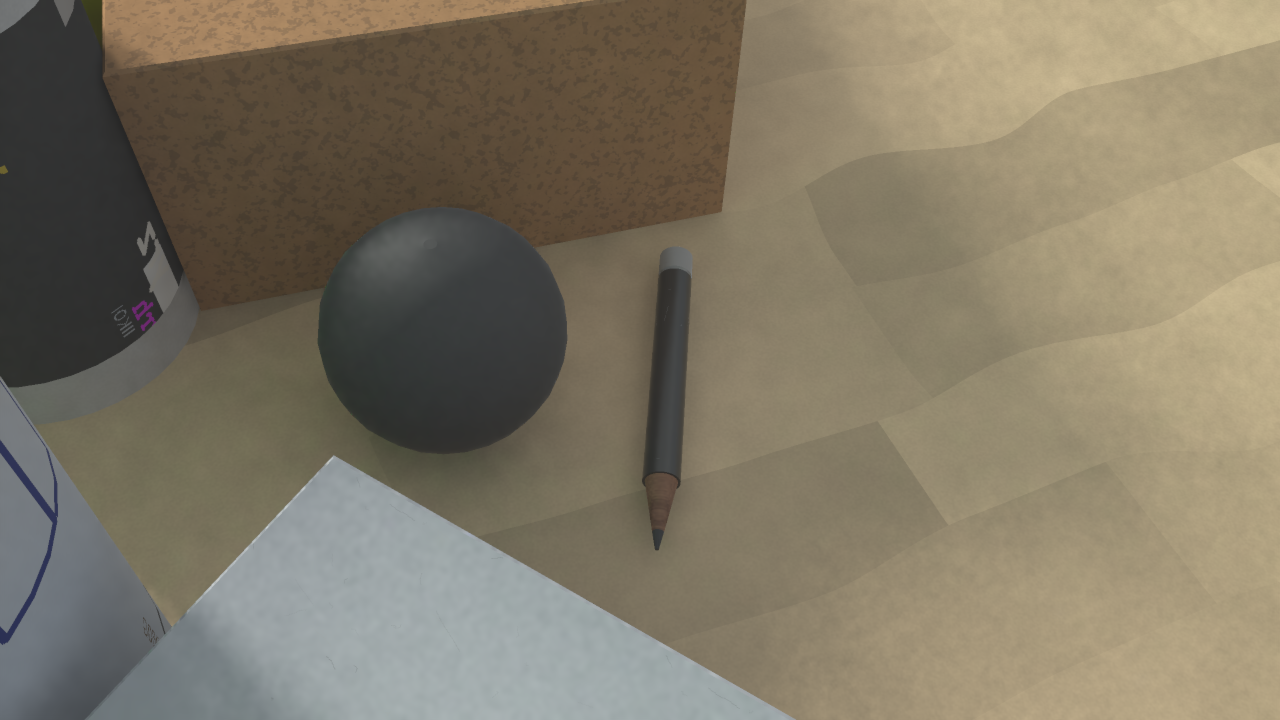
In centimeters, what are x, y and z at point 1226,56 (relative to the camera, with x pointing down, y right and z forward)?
(-10.4, 20.2, 38.1)

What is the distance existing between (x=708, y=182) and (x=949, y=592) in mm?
131

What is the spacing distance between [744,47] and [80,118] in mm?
218

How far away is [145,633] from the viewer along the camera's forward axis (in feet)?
0.572

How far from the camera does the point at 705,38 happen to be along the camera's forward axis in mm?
275

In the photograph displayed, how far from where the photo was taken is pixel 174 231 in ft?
0.894

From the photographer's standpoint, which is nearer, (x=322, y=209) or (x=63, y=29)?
(x=63, y=29)

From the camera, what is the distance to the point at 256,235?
28.1cm

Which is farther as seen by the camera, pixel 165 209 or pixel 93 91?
pixel 165 209

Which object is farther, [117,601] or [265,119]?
[265,119]

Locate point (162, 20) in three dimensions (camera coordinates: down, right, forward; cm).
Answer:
(-7.6, -10.7, 24.8)

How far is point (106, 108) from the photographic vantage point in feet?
0.788

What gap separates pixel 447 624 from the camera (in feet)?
0.481

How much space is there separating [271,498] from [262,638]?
0.122m

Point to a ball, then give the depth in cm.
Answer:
(442, 330), 22.9 cm

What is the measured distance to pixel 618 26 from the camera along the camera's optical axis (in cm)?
26.5

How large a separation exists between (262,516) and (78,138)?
9.1 cm

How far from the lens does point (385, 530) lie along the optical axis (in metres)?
0.155
